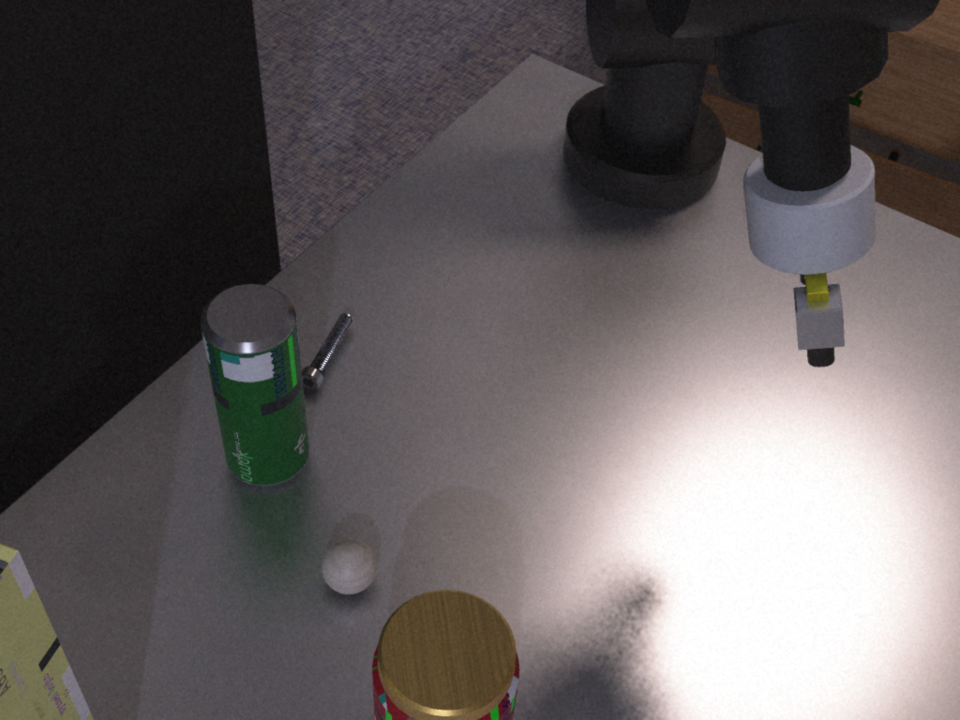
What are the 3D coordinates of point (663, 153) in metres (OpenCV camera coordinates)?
(0.142, -0.161, 0.940)

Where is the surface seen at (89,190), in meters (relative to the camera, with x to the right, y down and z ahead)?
(-0.386, -0.167, 1.198)

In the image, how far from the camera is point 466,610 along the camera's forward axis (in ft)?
1.980

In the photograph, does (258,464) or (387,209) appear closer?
(258,464)

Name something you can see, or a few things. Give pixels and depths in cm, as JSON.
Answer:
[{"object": "bolt", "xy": [325, 352], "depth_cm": 82.2}, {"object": "can", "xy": [257, 382], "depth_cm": 68.3}]

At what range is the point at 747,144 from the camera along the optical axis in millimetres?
2020

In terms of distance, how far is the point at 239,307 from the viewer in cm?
68.0

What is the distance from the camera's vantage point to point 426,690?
57.5 cm

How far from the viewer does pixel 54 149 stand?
113.2cm

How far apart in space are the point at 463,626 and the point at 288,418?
0.619ft

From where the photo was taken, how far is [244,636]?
27.33 inches

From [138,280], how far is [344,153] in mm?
789

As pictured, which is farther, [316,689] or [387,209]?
[387,209]

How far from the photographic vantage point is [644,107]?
907 mm

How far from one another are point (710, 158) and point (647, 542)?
34.0cm

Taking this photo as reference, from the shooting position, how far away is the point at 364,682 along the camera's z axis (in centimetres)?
67.9

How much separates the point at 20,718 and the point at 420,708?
177 mm

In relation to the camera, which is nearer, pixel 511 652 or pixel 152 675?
pixel 511 652
